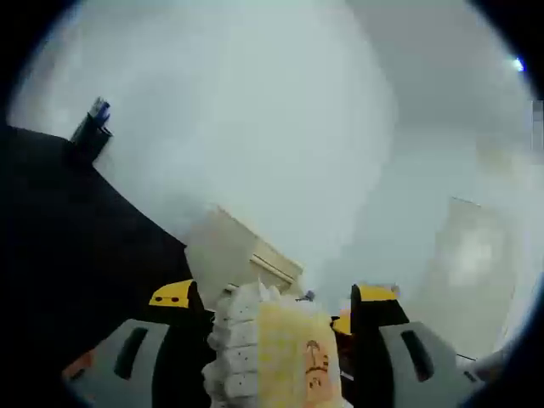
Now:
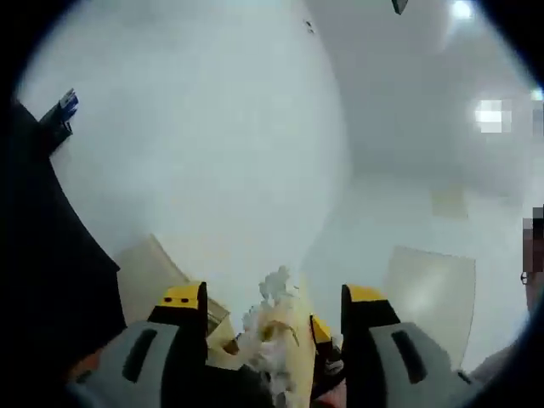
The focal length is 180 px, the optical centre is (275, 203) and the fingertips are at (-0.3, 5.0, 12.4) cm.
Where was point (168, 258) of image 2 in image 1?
[238, 223]
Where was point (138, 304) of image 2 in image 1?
[212, 272]
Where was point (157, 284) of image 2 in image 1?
[231, 249]
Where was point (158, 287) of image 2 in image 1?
[233, 252]
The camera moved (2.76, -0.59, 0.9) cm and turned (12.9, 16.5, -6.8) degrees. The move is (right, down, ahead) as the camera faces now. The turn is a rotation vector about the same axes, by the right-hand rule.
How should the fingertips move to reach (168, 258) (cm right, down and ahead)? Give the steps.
Same point in image 1: (238, 223)
Lens distortion: too large to triangulate
Depth by eye ≈ 26.1 cm
Right of the camera ≈ -18.4 cm
Down from the camera ≈ 9.5 cm
From the fingertips = (right, down, depth) − fingertips = (-18.4, 9.5, 26.1) − (-0.3, 5.0, 12.4) = (-18.1, 4.5, 13.7) cm
If I closed now, would that point be between the fingertips? no
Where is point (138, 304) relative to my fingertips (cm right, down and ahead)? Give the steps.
Same point in image 1: (212, 272)
Lens distortion: too large to triangulate
Depth by eye ≈ 18.6 cm
Right of the camera ≈ -21.3 cm
Down from the camera ≈ 15.8 cm
From the fingertips = (right, down, depth) − fingertips = (-21.3, 15.8, 18.6) − (-0.3, 5.0, 12.4) = (-21.0, 10.8, 6.2) cm
If I closed now, would that point be between the fingertips? no
